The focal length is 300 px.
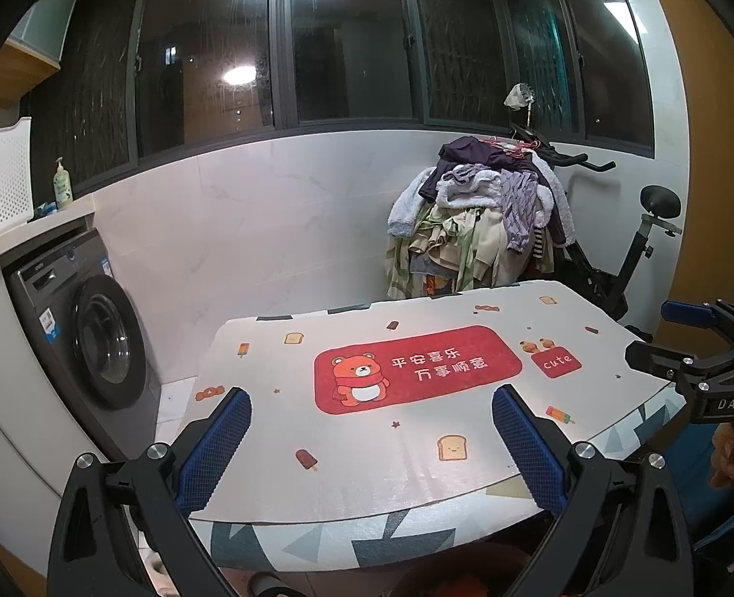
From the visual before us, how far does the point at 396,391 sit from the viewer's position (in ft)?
1.59

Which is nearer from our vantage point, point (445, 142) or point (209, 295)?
point (209, 295)

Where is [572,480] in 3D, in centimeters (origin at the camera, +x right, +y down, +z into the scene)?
(5.5, 4.8, 5.5)

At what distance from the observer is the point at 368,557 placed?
0.801ft

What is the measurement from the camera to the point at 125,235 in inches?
36.69

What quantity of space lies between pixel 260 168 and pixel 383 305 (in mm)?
797

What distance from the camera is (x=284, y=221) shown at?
1.22 meters

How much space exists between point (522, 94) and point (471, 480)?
6.629 feet

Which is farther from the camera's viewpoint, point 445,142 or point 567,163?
point 445,142

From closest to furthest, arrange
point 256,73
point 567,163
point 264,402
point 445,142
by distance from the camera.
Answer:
1. point 264,402
2. point 567,163
3. point 256,73
4. point 445,142

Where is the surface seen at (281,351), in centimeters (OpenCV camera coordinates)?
(-18.1, 11.0, 60.7)

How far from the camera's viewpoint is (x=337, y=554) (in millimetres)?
247

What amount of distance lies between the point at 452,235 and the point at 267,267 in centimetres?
78.3

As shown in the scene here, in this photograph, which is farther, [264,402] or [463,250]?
[463,250]

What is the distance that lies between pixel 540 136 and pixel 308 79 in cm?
119.5

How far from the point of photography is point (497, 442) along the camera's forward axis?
362 millimetres

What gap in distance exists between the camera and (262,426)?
1.396ft

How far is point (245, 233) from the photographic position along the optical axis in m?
1.17

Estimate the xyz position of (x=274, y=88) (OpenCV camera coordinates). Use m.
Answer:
(-0.423, -0.958, 1.081)

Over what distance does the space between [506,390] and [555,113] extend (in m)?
2.18

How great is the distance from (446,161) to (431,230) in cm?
34.7

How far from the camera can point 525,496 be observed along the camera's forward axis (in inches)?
11.00

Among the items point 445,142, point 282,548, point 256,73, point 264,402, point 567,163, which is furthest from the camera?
point 445,142
